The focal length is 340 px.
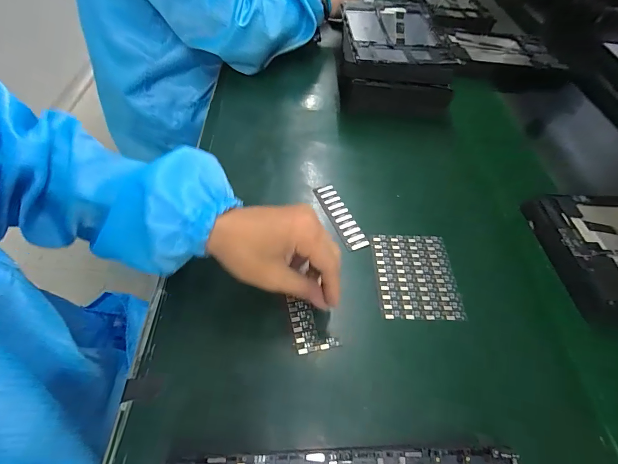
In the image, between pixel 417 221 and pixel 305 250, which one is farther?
pixel 417 221

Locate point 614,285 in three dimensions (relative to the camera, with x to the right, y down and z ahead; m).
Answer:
(0.304, 0.053, 0.334)

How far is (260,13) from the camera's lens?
490mm

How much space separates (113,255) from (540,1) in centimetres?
124.9

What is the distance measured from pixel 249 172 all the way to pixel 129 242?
0.653 ft

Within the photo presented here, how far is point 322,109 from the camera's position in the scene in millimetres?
521

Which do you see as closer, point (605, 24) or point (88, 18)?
point (88, 18)

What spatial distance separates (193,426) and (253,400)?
0.154ft

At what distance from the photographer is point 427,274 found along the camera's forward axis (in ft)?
1.149

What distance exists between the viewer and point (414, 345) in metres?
0.311

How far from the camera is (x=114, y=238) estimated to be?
286 millimetres

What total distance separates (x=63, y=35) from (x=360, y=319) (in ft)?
3.993

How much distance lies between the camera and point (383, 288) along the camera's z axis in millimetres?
338

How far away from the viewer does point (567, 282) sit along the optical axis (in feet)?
1.193

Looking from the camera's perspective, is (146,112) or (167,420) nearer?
(167,420)

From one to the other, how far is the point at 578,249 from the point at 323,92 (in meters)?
0.405

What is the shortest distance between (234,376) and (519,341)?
31.2 centimetres

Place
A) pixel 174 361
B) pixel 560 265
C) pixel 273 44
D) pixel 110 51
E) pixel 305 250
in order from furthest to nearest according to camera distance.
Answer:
pixel 110 51 → pixel 273 44 → pixel 560 265 → pixel 174 361 → pixel 305 250

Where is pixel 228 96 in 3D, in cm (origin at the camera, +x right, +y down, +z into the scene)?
(-13.0, -21.8, 54.1)

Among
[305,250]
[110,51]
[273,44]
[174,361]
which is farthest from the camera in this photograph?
[110,51]

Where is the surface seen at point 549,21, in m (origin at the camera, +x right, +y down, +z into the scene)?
(0.649, -0.568, 0.904)

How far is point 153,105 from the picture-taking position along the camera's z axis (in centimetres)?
63.4

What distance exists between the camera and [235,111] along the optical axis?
524 mm
